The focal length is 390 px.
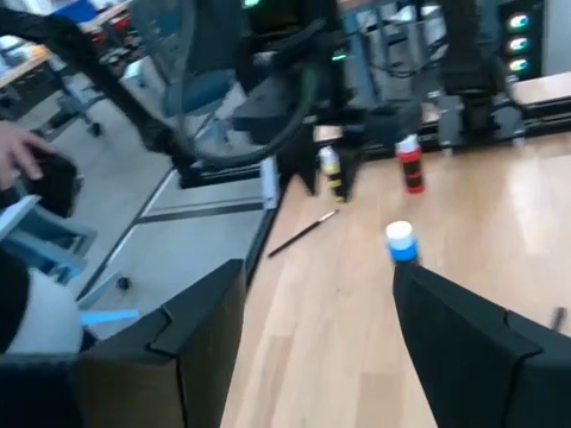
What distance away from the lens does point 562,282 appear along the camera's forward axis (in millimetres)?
428

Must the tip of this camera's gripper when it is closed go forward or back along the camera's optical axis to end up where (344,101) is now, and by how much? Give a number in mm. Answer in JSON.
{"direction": "forward", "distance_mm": 218}

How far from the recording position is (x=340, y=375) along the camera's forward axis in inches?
17.41

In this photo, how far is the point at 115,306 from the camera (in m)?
2.013

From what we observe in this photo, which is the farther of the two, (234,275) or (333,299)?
(333,299)

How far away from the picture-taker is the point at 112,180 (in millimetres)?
3292

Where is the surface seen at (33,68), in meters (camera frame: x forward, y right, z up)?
(3.172, -2.082, 1.208)

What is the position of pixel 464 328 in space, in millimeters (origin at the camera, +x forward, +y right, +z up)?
(72, 34, -21)

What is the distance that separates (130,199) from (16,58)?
1524 millimetres

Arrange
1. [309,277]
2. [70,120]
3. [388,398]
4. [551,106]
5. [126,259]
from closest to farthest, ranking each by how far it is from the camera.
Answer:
[388,398], [309,277], [551,106], [126,259], [70,120]

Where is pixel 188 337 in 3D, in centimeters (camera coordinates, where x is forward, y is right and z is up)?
(6.4, -1.6, -2.0)

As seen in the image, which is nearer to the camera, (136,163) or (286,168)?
(286,168)

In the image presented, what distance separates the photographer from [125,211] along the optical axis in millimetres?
2786

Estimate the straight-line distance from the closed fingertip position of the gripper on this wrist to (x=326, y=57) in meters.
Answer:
0.239

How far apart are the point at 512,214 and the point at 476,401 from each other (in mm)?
529

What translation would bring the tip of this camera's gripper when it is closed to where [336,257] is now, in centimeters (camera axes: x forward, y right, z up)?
(47.1, 6.5, -4.7)

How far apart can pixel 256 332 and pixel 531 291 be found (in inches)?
13.41

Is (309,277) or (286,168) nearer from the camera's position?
(309,277)

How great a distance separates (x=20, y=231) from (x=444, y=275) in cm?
144.0

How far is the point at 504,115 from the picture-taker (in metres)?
0.635

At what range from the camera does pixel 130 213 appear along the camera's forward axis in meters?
2.731

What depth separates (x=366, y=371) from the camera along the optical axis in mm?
434

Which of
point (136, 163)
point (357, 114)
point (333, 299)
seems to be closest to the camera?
point (357, 114)

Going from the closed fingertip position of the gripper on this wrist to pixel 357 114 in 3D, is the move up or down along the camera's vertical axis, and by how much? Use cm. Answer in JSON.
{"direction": "up", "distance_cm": 10.0}

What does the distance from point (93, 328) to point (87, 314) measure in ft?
0.305

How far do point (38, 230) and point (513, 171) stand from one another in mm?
1557

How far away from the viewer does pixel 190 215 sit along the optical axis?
2.410 metres
